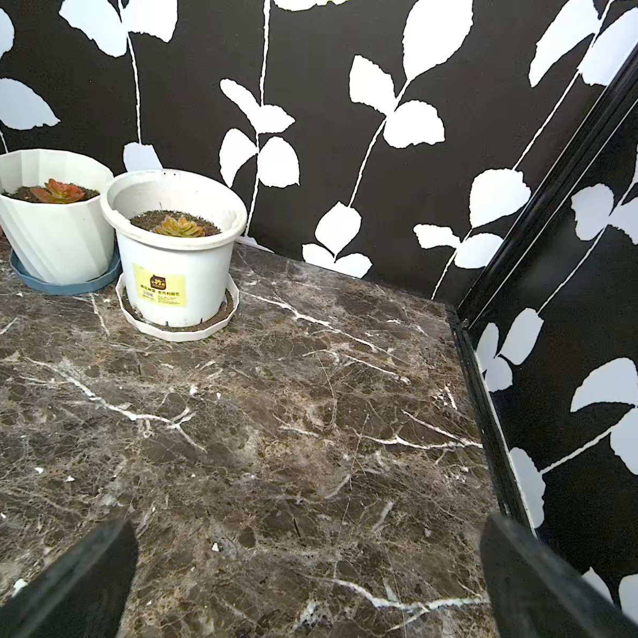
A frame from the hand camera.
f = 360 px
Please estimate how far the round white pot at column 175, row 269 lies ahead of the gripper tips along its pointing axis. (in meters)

Approx. 0.338 m.

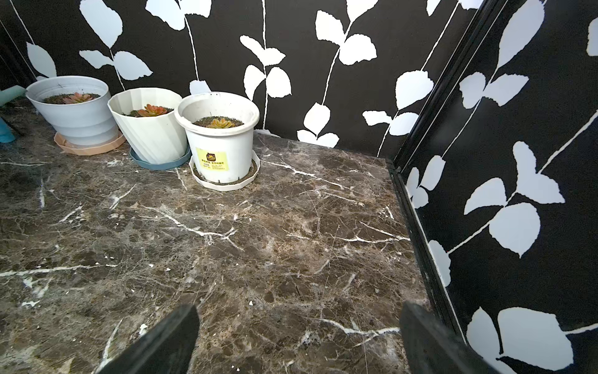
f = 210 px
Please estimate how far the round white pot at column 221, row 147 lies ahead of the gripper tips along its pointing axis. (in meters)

Approx. 0.351 m.

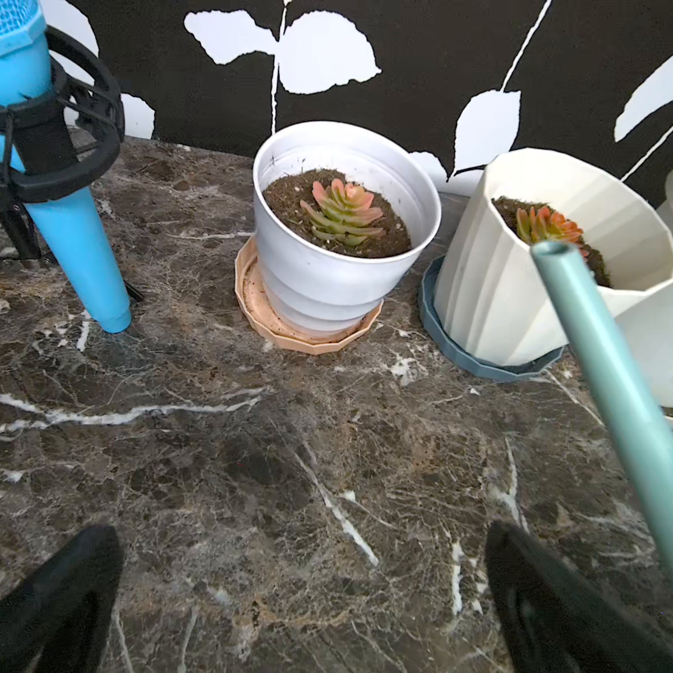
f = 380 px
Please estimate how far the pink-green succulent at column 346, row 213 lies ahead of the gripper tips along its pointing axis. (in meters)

Approx. 0.214 m.

